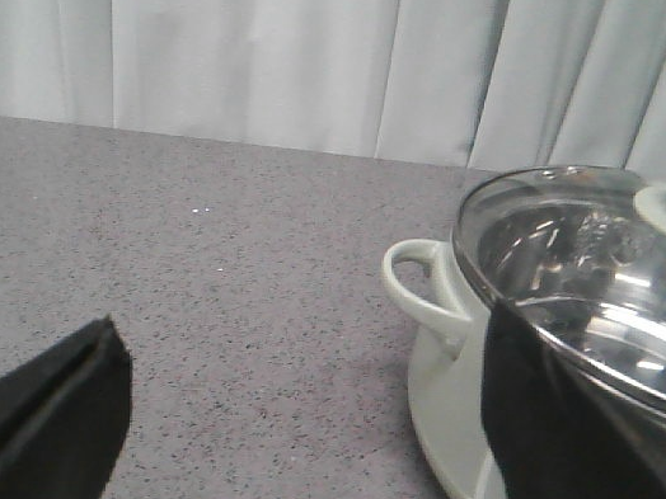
1. How far does the camera sit from the spot at (9,450)?
A) 141 mm
B) 73 mm
B
2. What depth would a depth sensor at the camera report for the spot at (398,31)?
A) 487 mm
B) 685 mm
B
3. How far does the camera sit from the spot at (600,478)?
A) 17 mm
B) 81 mm
C) 37 mm
B
